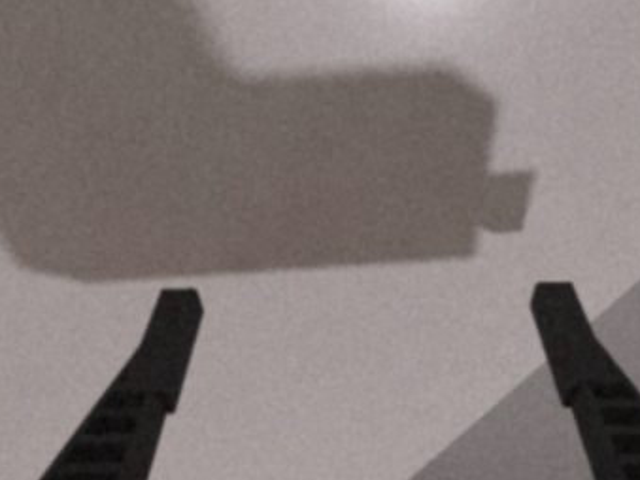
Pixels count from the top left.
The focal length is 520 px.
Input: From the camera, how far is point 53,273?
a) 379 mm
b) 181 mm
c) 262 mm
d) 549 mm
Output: b) 181 mm
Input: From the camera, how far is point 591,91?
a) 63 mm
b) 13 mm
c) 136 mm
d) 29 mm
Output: c) 136 mm
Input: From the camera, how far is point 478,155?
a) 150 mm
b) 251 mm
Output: a) 150 mm
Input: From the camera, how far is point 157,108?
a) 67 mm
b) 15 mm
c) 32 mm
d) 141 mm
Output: d) 141 mm
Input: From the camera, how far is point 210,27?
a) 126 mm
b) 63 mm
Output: a) 126 mm
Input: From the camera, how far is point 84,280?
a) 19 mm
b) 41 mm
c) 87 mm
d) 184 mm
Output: d) 184 mm
